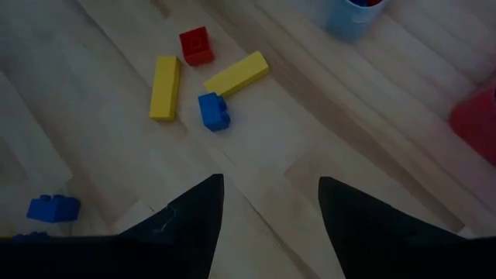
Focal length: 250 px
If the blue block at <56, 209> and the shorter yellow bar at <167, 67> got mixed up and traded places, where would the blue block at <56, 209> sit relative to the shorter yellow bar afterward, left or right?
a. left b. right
b
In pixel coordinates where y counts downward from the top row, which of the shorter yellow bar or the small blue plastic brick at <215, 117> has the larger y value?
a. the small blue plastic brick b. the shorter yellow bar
a
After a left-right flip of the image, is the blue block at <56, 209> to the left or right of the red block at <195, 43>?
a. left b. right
b
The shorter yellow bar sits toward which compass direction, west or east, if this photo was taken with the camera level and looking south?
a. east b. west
a
